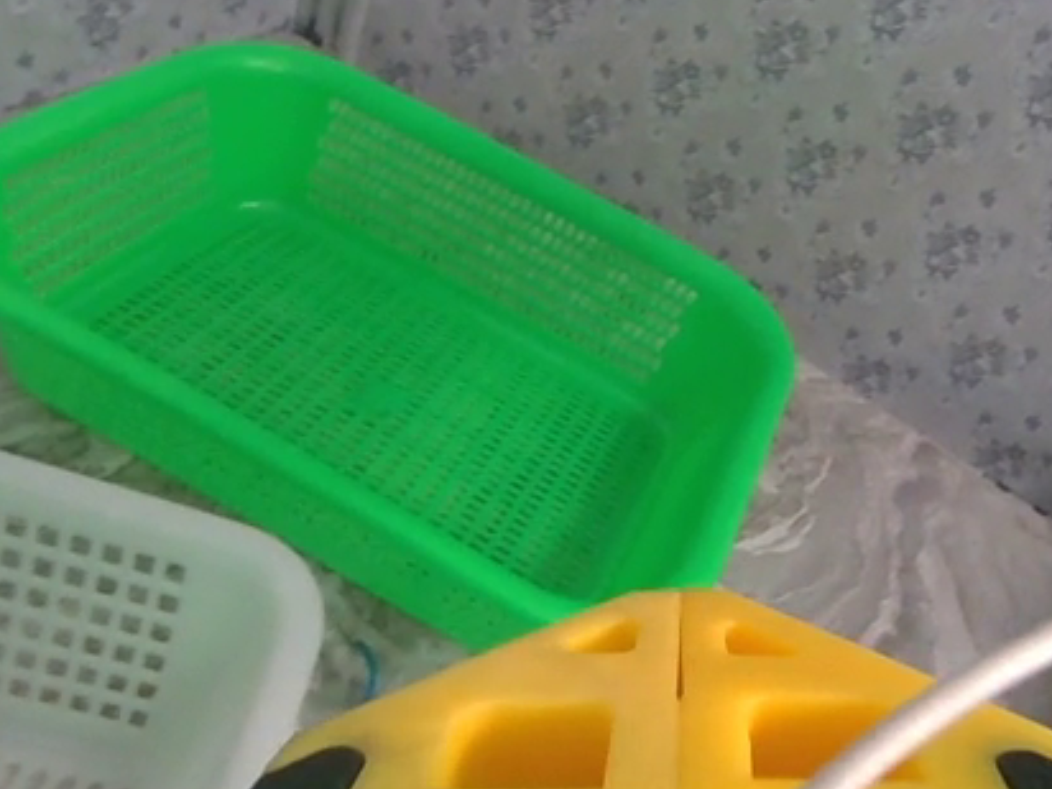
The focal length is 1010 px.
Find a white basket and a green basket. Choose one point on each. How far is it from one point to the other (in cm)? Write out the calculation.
White basket: pixel (116, 642), depth ≈ 34.2 cm
Green basket: pixel (348, 315), depth ≈ 56.8 cm
Gap in the image plane ≈ 10.3 cm
Depth gap = 56.8 - 34.2 = 22.6 cm
Distance = sqrt(gap in the image plane^2 + depth gap^2) = sqrt(10.3^2 + 22.6^2) = 24.8 cm
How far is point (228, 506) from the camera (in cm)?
44.3
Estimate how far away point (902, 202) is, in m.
0.704
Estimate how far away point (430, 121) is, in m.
0.579
